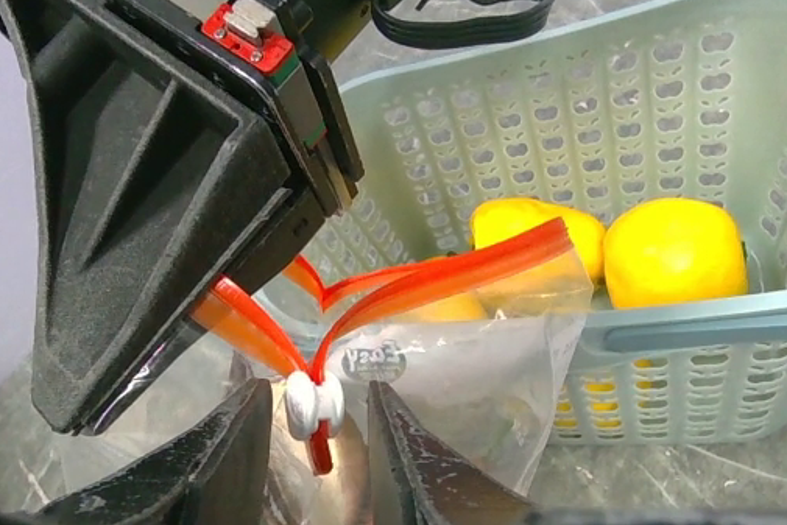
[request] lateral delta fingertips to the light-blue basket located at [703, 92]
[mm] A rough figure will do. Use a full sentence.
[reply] The left-right offset of the light-blue basket located at [703, 92] with respect to the end effector is 193 millimetres right.
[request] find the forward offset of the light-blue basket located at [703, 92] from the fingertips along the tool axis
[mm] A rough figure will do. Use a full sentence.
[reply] For the fingertips to be even with the light-blue basket located at [703, 92], the arm must advance 230 millimetres.
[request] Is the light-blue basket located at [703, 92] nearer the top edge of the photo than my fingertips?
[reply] Yes.
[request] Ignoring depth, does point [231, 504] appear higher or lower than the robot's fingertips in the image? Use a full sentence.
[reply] Point [231, 504] is lower in the image.
